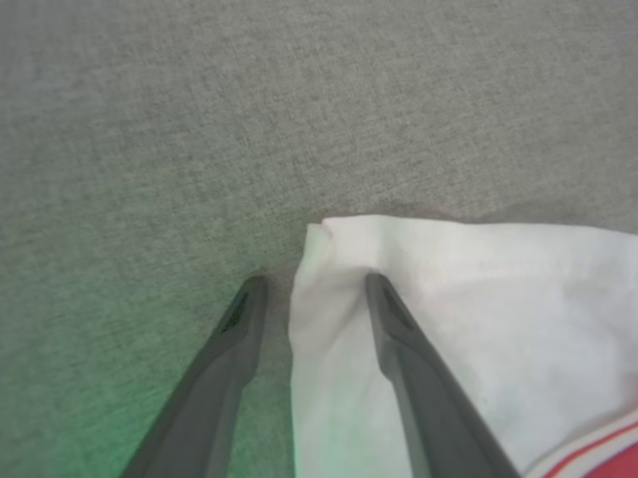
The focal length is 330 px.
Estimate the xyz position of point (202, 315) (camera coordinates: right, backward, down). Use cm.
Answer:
(-3.2, -9.1, 2.1)

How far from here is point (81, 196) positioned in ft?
0.27

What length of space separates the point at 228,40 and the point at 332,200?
0.05 meters

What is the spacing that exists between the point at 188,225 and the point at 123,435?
2.34 inches

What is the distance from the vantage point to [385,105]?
0.10 m

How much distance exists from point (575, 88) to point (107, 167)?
0.16 meters

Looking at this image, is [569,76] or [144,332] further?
[569,76]

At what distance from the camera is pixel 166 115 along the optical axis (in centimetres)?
8.6

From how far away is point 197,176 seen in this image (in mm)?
89

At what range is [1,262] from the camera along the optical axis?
0.08 meters

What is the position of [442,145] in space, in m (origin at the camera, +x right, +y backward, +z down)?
(0.041, -0.106, -0.032)

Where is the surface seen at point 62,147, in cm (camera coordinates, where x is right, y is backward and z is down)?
(-6.6, -8.1, -2.3)

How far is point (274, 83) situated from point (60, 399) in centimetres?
10.3

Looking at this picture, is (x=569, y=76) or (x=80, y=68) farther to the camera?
(x=569, y=76)

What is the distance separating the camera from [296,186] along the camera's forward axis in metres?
0.10

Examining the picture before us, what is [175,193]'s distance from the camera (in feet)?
0.29

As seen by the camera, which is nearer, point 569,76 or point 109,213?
point 109,213

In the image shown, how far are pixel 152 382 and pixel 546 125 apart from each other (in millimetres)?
154

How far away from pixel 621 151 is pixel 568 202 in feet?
0.12

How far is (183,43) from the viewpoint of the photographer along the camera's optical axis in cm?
8.6

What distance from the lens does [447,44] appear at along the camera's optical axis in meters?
0.10
